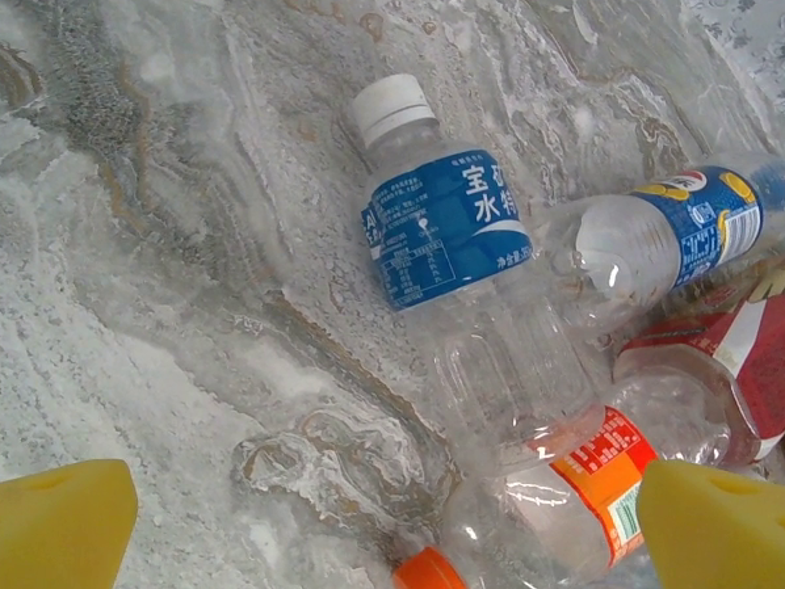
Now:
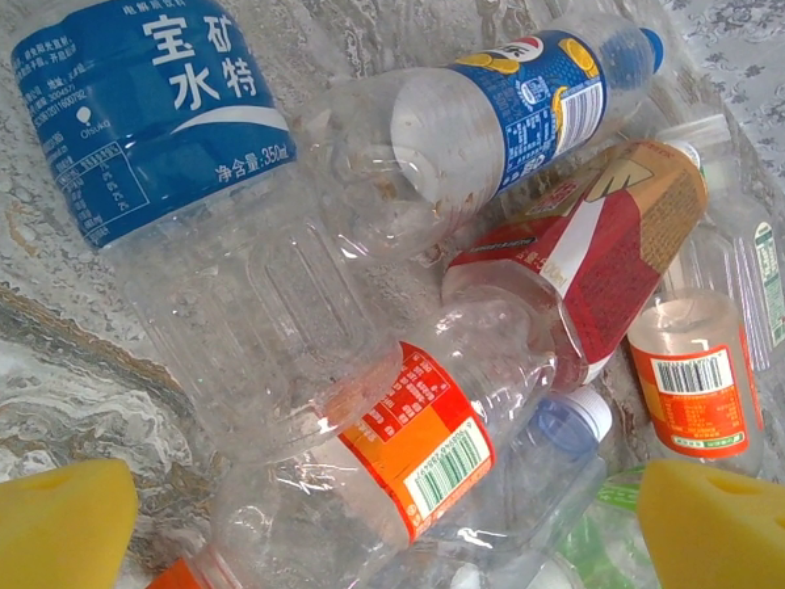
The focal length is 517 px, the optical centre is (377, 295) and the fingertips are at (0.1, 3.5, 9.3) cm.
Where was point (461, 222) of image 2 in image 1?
[634, 315]
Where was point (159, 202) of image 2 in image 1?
[460, 278]
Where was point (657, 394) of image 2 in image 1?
out of view
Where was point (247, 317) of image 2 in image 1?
[500, 364]
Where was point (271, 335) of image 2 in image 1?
[513, 379]
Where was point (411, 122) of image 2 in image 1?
[613, 234]
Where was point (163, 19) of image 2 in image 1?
[472, 167]
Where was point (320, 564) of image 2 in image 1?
[541, 563]
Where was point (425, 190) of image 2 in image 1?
[623, 284]
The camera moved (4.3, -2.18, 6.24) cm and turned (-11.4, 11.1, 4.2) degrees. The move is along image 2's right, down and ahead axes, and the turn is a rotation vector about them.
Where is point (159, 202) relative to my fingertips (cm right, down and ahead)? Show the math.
In image 1: (460, 278)
Lens distortion: small
With the camera's turn undone = (460, 278) rotated by (11.4, -11.1, -4.2) degrees = (354, 171)
Shift in x = 354 − 159 = 195 px
Pixels from centre = 354 − 377 = -23 px
Depth = (focal length × move right − pixels from centre × move ahead) ÷ shift = (517 × 4.3 − (-23) × 6.24) ÷ 195 = (2223.1 − (-143.52)) ÷ 195 = 2366.62 ÷ 195 = 12.1 cm
Right of the camera = (x − centre x) × depth ÷ focal length = (159 − 377) × 12.1 ÷ 517 = -5.1 cm
Down from the camera = (y − centre y) × depth ÷ focal length = (202 − 295) × 12.1 ÷ 517 = -2.2 cm
From the fingertips = (right, down, depth) − fingertips = (-5.1, -2.2, 12.1) − (0.1, 3.5, 9.3) = (-5.2, -5.7, 2.8) cm
Between the fingers? no
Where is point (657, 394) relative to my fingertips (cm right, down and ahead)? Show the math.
In image 1: out of view, so can't triangulate
Depth ≈ 30.1 cm
Right of the camera = (x − centre x) × depth ÷ focal length = (657 − 377) × 30.1 ÷ 517 = 16.3 cm
Down from the camera = (y − centre y) × depth ÷ focal length = (394 − 295) × 30.1 ÷ 517 = 5.8 cm
From the fingertips = (right, down, depth) − fingertips = (16.3, 5.8, 30.1) − (0.1, 3.5, 9.3) = (16.2, 2.3, 20.8) cm
Between the fingers? no
